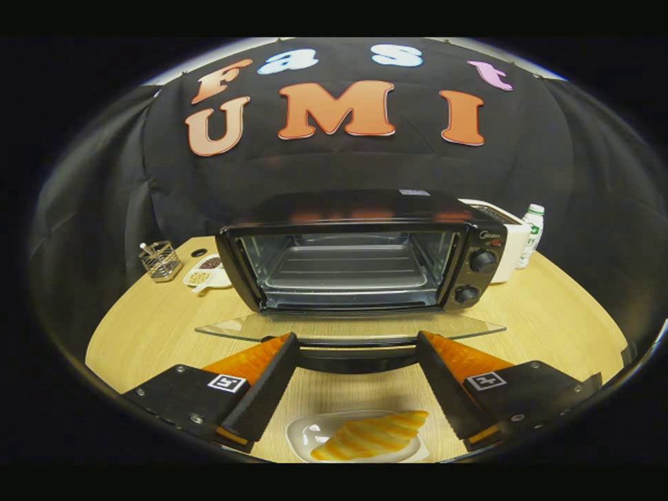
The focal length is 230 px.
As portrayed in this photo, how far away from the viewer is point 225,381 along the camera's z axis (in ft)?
0.240

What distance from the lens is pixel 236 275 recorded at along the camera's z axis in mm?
295

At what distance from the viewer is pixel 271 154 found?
0.723 meters

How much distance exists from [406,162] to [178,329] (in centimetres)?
82.8

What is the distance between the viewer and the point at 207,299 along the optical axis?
42.0cm

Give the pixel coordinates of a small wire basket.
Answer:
(161,260)

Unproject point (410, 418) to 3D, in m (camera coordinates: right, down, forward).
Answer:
(0.075, 0.205, 0.167)

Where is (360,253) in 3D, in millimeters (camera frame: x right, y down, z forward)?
(50, 7, 437)

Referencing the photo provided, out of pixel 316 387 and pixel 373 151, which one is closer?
pixel 316 387

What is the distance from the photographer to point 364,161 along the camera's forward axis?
71.2 centimetres

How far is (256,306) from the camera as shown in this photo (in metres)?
0.332

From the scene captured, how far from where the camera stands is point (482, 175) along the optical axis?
26.76 inches

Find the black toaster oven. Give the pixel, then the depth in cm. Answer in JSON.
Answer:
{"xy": [363, 254], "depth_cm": 43.2}

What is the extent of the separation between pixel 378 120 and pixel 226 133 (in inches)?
21.54

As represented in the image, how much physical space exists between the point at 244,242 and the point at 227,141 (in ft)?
2.223

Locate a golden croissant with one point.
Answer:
(370, 436)

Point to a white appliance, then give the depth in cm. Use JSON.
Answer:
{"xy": [511, 240], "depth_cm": 33.8}

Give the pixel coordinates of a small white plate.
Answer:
(305,433)

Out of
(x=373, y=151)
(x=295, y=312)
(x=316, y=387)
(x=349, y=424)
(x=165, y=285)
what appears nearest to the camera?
(x=349, y=424)

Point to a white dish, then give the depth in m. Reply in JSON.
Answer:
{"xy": [205, 273], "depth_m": 0.499}

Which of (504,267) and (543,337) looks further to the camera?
(504,267)

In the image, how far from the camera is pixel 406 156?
26.98 inches

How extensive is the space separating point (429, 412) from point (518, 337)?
0.717 feet
